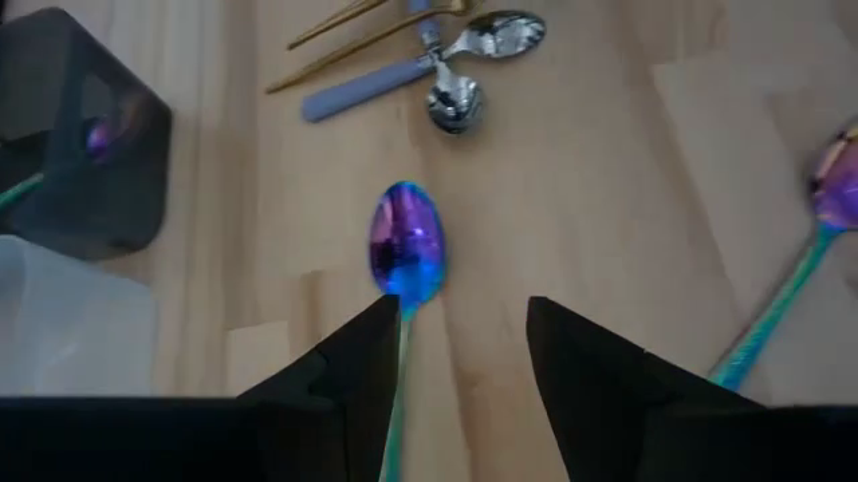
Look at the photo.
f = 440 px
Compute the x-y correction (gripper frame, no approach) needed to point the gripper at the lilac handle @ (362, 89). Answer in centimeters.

Left by 5.6 cm; up by 5.5 cm

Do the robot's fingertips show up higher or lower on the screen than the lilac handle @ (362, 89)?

Lower

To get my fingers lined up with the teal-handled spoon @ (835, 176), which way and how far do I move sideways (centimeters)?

Right by 17.6 cm

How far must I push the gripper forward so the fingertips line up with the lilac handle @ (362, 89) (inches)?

8.0 in

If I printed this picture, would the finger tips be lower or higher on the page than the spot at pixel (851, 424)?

Higher

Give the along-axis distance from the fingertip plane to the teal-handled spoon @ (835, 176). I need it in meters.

0.102 m

